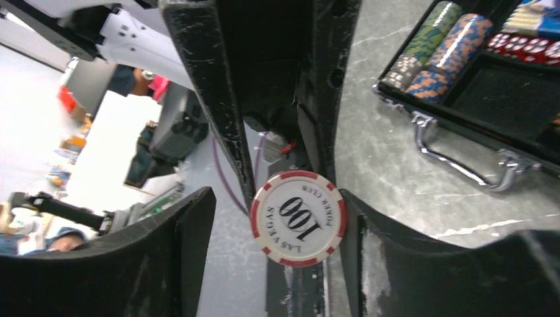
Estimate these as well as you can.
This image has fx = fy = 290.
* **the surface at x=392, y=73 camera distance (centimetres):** 37
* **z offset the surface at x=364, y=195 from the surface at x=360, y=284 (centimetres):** 29
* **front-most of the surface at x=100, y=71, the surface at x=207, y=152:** surface at x=207, y=152
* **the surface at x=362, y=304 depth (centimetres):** 9
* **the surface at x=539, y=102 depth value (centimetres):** 27
